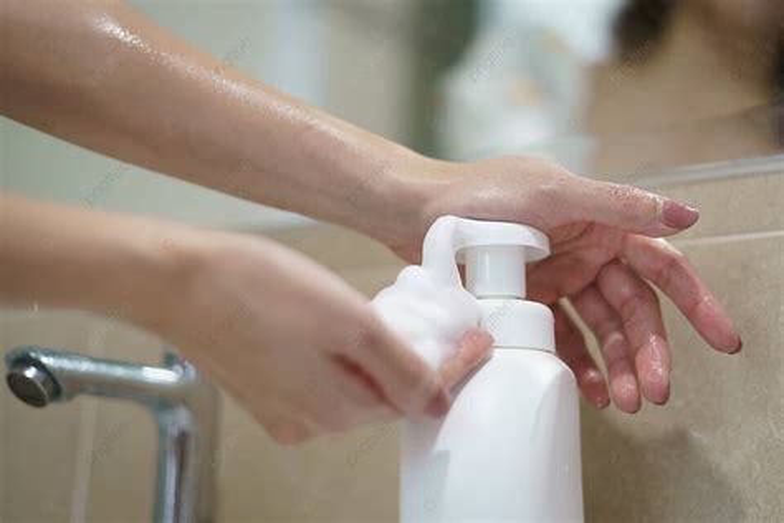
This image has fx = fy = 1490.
The distance from the camera to the dispenser nozzle at (498, 255) comes out to 0.649 m.
The distance from the camera to the soap foam on hand at (430, 300) is 0.615 m.
The spot at pixel (95, 234) is at a depth of 0.546 m.
A straight line from the spot at pixel (568, 15) to the soap foam on hand at (430, 300) would be 0.375 m long.
